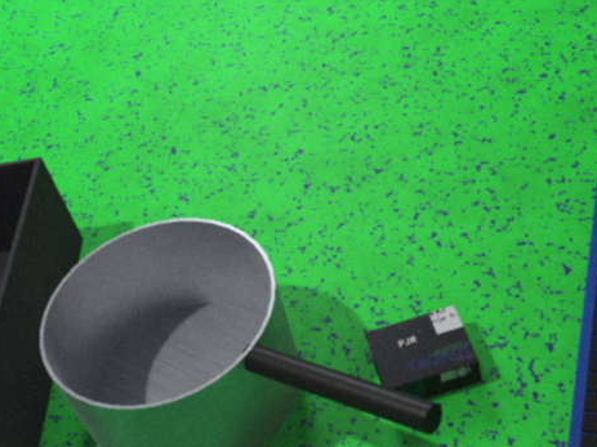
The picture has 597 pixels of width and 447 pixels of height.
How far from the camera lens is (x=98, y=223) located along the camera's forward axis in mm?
1105

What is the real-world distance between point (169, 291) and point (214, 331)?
5.8 cm

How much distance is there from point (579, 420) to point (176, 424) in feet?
1.036

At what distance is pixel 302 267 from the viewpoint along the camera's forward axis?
3.277 feet

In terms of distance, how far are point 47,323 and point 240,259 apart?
17.6 centimetres

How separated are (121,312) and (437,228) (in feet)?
1.028

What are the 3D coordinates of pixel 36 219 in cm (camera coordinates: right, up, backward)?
(-24.9, 0.4, -97.7)

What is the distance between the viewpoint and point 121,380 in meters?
0.942

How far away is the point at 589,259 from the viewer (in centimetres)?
91.4

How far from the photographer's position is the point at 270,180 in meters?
1.096

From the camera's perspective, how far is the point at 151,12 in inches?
54.54

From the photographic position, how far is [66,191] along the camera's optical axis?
45.47 inches

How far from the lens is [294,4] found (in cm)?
132.7

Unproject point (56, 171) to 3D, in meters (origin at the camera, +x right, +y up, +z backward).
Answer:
(-0.280, 0.060, -1.183)

